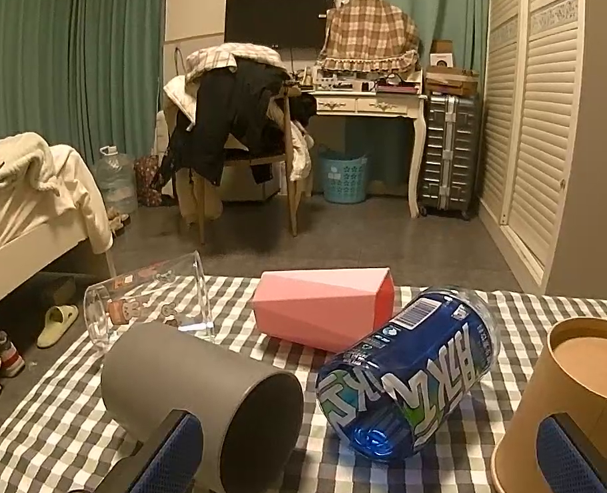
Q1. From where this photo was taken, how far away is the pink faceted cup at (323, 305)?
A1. About 0.28 metres.

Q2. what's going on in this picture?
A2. several cups and cup-like containers sit on a checkered cloth in front of a gripper, with a bedroom behind them that has a bed, a chair piled with clothes and a desk.

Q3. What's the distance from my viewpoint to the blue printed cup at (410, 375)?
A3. It's about 0.18 metres away.

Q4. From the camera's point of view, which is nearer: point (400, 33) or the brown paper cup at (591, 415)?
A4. Going with the brown paper cup at (591, 415).

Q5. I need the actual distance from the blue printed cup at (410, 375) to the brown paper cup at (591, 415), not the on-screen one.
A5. About 0.09 metres.

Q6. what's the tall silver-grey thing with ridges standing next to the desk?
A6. a hard-shell suitcase

